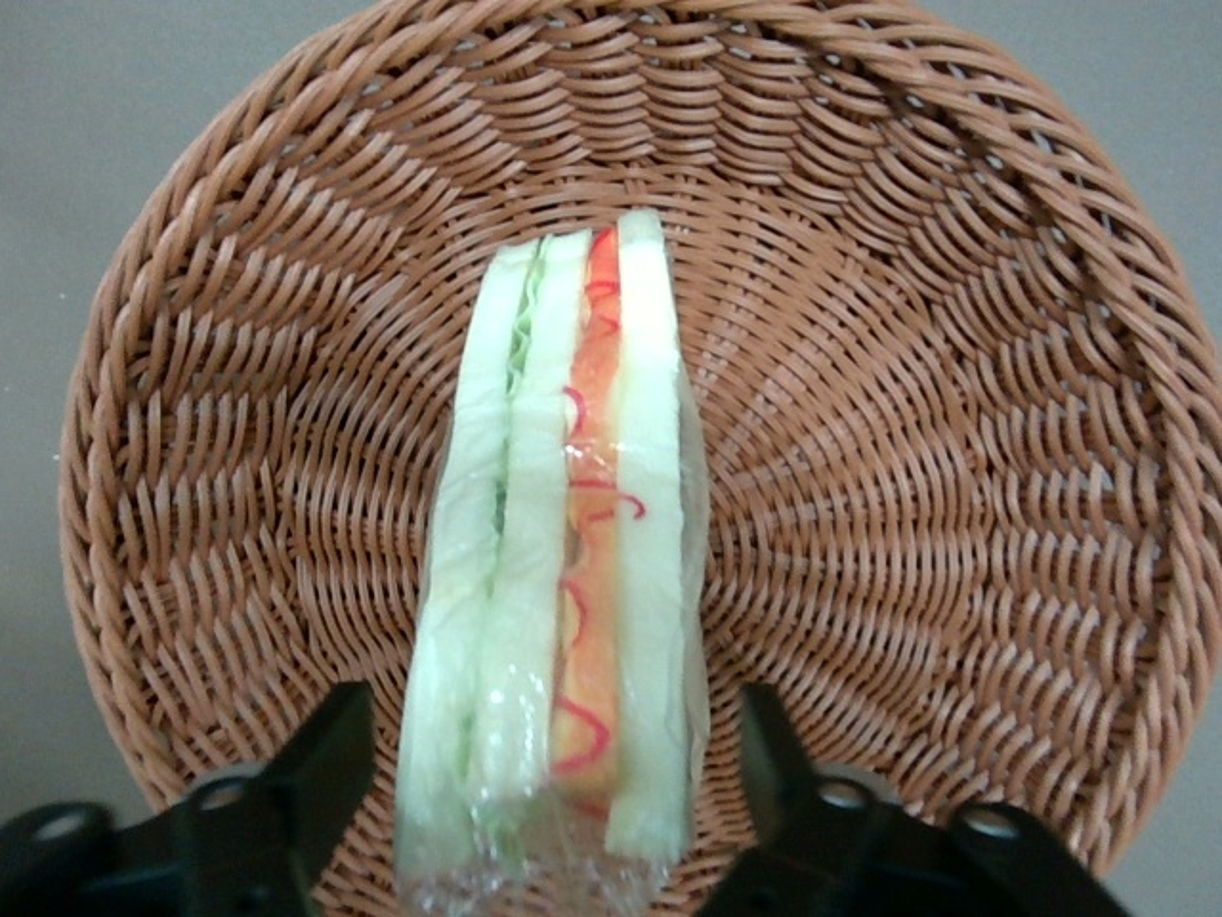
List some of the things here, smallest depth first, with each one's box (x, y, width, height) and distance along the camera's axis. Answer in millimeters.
- wrapped sandwich: [395, 210, 313, 703], 120 mm
- brown wicker basket: [61, 0, 1161, 915], 216 mm

